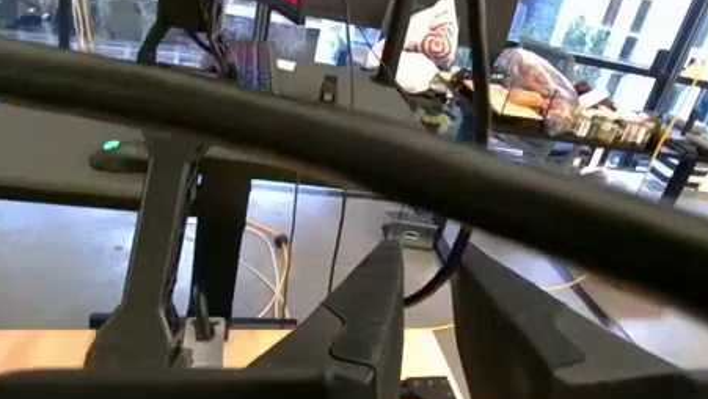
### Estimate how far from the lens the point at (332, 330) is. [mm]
67 millimetres

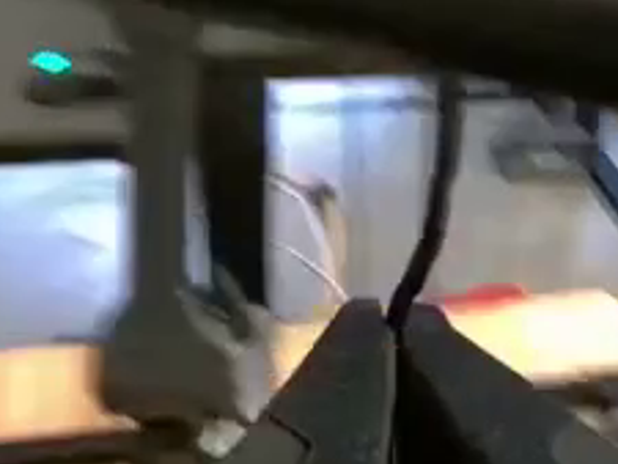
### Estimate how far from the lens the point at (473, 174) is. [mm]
2493 millimetres

